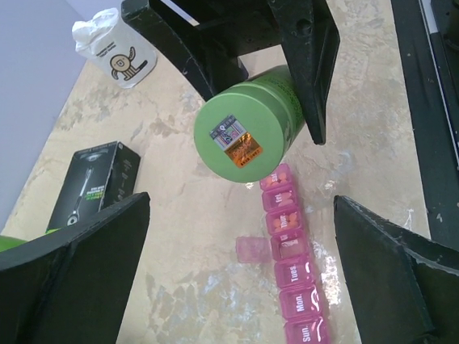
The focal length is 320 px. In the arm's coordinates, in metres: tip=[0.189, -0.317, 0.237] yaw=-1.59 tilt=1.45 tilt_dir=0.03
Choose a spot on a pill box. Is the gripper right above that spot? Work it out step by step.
Pill box: at (300, 303)
Going straight down, the gripper lands at: (340, 288)
Gap right in the picture: about -0.036 m
Gap up in the picture: about -0.014 m
Picture right, in the arm's axes = (cos(yaw), sin(yaw)) = (cos(-1.59), sin(-1.59)) = (-0.019, -1.000)
Picture up, in the arm's axes = (-sin(yaw), cos(yaw)) = (1.000, -0.019)
Move = gap right * picture right + gap up * picture up = -0.036 * (-0.019, -1.000) + (-0.014) * (1.000, -0.019) = (-0.013, 0.036) m
Goal = tip + move = (0.189, -0.317) + (-0.013, 0.036) = (0.176, -0.281) m
Distance to move = sqrt((-0.013)^2 + 0.036^2) = 0.038 m
Lined up (within 0.02 m)? 0.038 >= 0.02, so no
